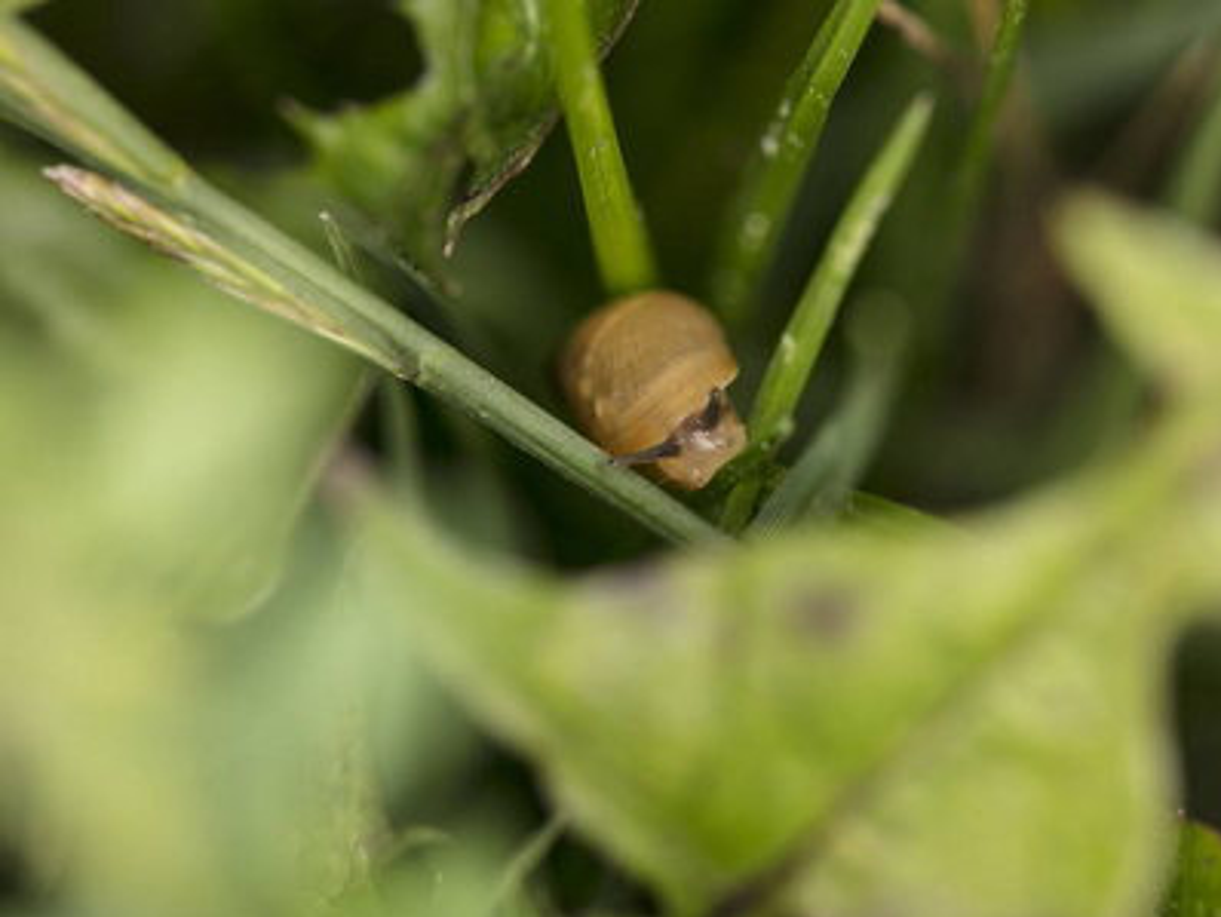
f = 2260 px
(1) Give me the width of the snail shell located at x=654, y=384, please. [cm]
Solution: Somewhere near 1.3 cm.
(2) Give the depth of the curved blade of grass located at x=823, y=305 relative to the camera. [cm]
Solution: Somewhere near 14.9 cm.
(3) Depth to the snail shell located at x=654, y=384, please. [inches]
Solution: Around 6.6 in.
